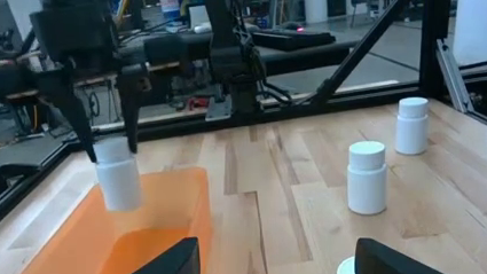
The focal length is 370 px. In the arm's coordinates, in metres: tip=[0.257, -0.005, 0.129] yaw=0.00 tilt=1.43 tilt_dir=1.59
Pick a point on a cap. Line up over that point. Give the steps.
Cap: pixel (111, 153)
Spot straight below the gripper: below the image
Gap right in the image ≈ -0.143 m
Gap up in the image ≈ 0.238 m
Image right, in the arm's axes = (cos(yaw), sin(yaw)) = (cos(0.00), sin(0.00)) = (1.000, 0.000)
Image up, in the arm's axes = (-sin(yaw), cos(yaw)) = (0.000, 1.000)
Move = gap right * image right + gap up * image up = -0.143 * (1.000, 0.000) + 0.238 * (0.000, 1.000) = (-0.143, 0.238) m
New position = tip + move = (0.257, -0.005) + (-0.143, 0.238) = (0.114, 0.233) m
Distance to move = sqrt((-0.143)^2 + 0.238^2) = 0.278 m
Already lined up (within 0.02 m)? 0.278 >= 0.02, so no
